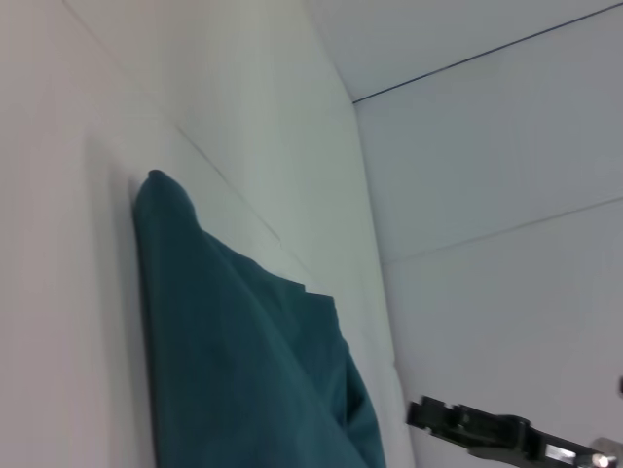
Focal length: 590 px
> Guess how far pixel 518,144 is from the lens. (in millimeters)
Pixel 518,144 sits about 1050 millimeters away.
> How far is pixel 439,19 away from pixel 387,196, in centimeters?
That's roughly 33.2 centimeters.
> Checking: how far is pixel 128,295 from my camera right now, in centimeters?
Estimated at 33.0 centimeters.
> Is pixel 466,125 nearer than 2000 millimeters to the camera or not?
yep
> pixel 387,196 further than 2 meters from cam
nope
